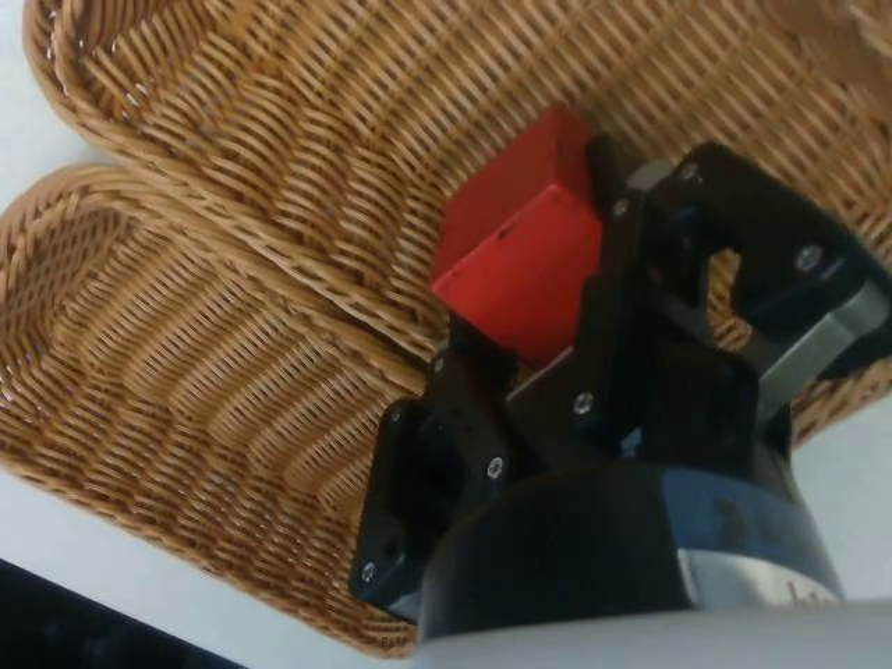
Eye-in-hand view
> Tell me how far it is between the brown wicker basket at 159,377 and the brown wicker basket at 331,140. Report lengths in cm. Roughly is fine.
roughly 18 centimetres
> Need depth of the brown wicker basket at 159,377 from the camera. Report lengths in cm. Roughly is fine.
Roughly 42 centimetres from the viewpoint.
